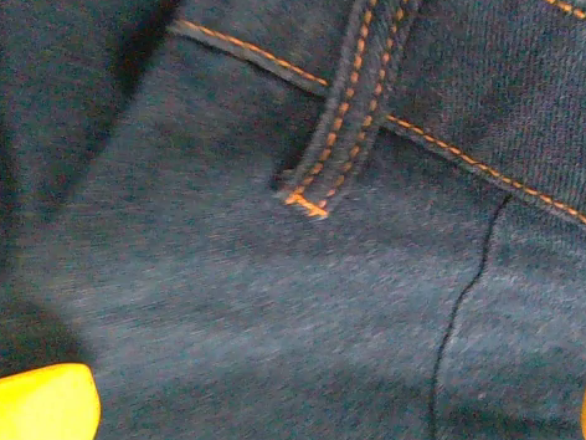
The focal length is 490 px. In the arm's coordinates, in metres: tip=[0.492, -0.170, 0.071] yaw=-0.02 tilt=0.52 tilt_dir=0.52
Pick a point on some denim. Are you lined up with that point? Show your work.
Denim: at (240, 147)
Going straight down, the gripper lands at: (288, 334)
Error right in the image ~ -0.009 m
Error up in the image ~ 0.045 m
Image right, in the arm's axes = (cos(yaw), sin(yaw)) = (cos(-0.02), sin(-0.02)) = (1.000, -0.020)
Image up, in the arm's axes = (-sin(yaw), cos(yaw)) = (0.020, 1.000)
Move = error right * image right + error up * image up = -0.009 * (1.000, -0.020) + 0.045 * (0.020, 1.000) = (-0.008, 0.045) m
New position = tip + move = (0.492, -0.170) + (-0.008, 0.045) = (0.484, -0.125) m
Length of the move = sqrt((-0.008)**2 + 0.045**2) = 0.046 m
Lined up (within 0.02 m)? 0.046 >= 0.02, so no
